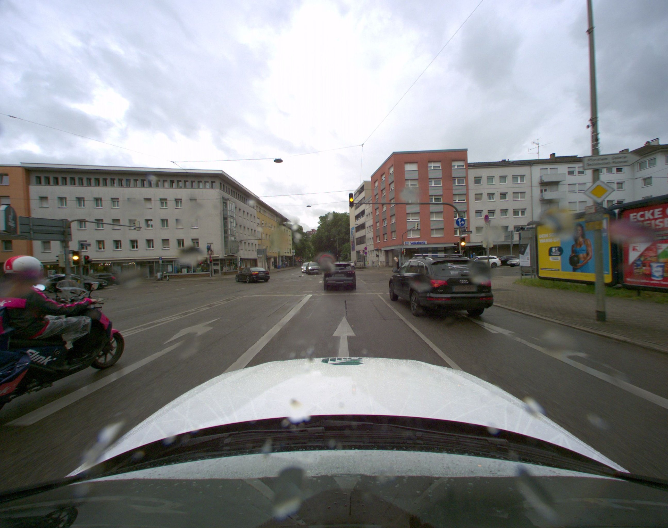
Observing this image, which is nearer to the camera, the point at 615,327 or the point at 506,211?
the point at 615,327

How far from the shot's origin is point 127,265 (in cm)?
3604

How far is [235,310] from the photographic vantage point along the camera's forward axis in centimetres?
844

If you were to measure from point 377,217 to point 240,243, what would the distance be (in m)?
26.8

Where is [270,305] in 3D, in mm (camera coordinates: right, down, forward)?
(-2495, 1575, 9186)

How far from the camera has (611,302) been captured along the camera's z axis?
7.90 meters

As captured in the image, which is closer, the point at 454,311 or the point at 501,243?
the point at 454,311

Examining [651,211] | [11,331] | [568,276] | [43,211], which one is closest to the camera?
[11,331]

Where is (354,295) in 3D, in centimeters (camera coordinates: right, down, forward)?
(73, 154, 1175)

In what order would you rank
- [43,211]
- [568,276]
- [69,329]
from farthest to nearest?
[43,211] > [568,276] > [69,329]

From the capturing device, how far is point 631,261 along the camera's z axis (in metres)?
8.42

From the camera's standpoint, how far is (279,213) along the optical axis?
71124 mm

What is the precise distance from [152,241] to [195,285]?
19332 millimetres

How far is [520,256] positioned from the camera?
1397cm

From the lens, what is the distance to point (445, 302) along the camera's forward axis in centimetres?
556

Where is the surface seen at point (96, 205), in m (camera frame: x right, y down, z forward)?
(-33.95, -7.88, 35.03)

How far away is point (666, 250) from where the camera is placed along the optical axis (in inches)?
293

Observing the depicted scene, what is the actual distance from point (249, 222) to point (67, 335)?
50435mm

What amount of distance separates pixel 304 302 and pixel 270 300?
1.61m

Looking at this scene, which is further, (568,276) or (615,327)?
(568,276)

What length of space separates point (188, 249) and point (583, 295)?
41948mm

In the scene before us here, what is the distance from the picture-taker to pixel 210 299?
37.8 ft

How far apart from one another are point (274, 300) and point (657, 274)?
1299 centimetres
